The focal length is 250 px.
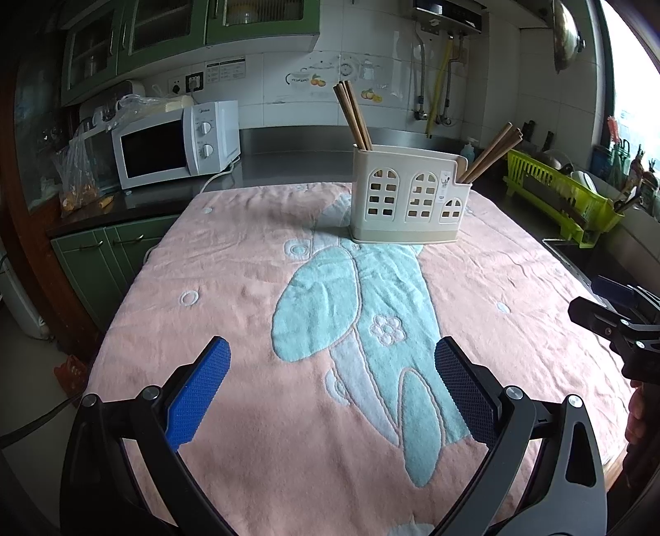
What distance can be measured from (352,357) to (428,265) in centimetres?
19.2

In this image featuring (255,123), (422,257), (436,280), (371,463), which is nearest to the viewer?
(371,463)

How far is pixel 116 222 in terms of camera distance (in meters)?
0.577

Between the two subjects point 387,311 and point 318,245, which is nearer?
point 387,311

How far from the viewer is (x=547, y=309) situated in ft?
0.910

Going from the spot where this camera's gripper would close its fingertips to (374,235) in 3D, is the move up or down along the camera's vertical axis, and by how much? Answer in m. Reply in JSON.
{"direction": "up", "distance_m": 0.084}

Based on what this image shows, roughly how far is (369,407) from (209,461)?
0.141m

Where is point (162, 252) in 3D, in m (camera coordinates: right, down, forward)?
(-0.283, -0.025, 0.354)

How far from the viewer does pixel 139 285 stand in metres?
0.286

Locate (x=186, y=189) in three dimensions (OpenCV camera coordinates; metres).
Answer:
(-0.439, -0.231, 0.648)

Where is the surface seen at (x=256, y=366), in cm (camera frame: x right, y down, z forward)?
(-7.0, 9.1, 21.4)

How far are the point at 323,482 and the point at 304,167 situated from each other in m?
0.833

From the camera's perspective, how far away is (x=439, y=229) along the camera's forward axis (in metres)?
0.392

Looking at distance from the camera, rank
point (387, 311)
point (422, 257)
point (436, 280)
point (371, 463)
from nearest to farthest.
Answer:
point (371, 463), point (387, 311), point (436, 280), point (422, 257)

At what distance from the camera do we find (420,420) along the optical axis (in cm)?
17.7

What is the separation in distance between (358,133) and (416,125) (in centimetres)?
97.8

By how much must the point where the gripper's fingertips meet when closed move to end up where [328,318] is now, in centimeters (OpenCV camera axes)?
(-0.4, 2.0, 13.7)

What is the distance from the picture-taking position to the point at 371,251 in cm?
37.4

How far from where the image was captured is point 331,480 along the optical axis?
0.448ft

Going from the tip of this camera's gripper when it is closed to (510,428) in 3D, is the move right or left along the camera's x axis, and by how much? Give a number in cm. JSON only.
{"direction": "right", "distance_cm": 4.8}

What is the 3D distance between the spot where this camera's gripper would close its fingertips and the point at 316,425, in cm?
10.2

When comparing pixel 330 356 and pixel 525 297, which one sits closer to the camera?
pixel 330 356

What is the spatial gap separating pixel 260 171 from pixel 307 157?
0.260 metres

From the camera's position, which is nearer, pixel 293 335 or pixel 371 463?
pixel 371 463

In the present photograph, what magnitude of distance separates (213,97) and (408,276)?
1.097 meters

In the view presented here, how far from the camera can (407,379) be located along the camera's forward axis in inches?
8.31

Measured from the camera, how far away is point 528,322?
260 mm
